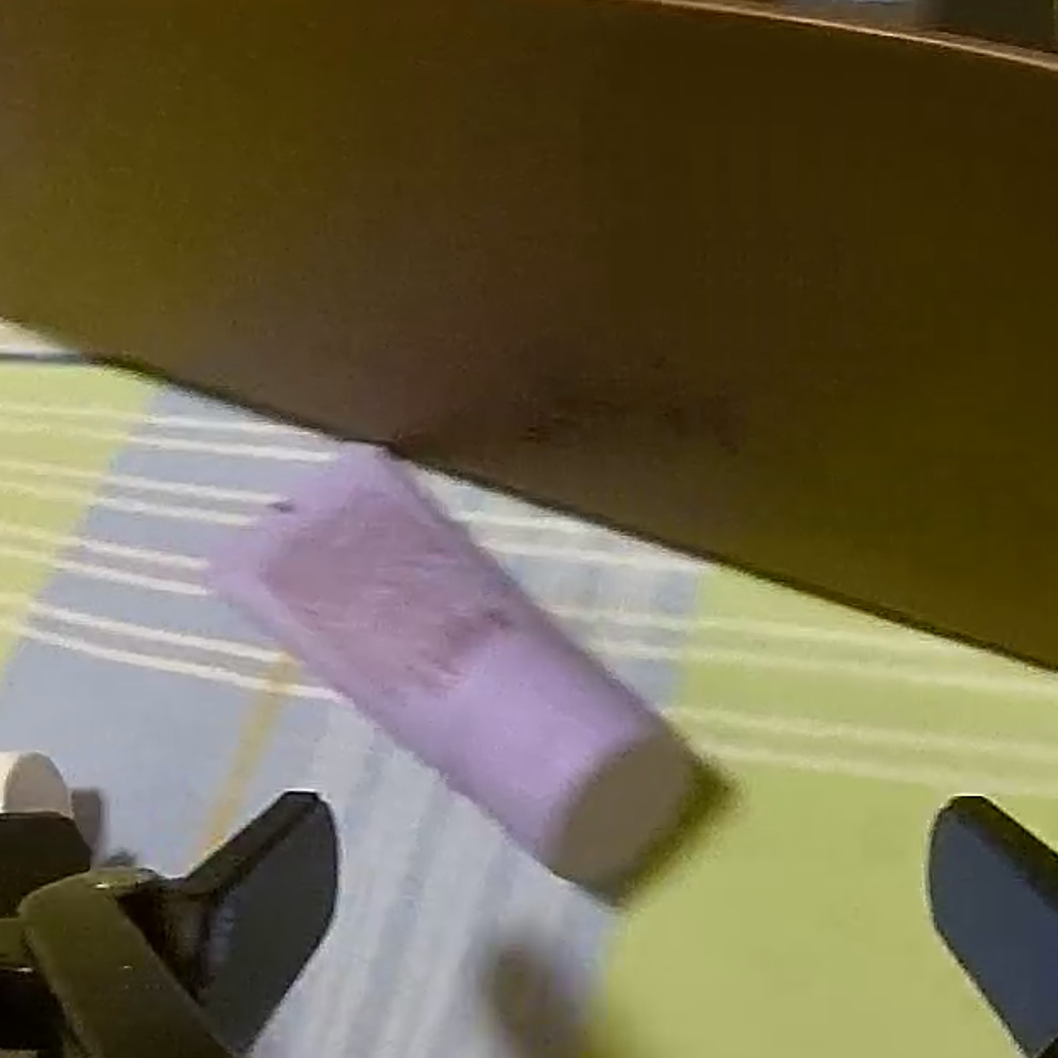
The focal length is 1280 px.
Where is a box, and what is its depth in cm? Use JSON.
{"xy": [635, 255], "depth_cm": 16.1}
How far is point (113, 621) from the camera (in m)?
0.249
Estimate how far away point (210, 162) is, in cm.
19.0
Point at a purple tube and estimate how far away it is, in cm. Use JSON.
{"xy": [455, 665], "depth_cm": 19.3}
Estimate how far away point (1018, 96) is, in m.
0.110
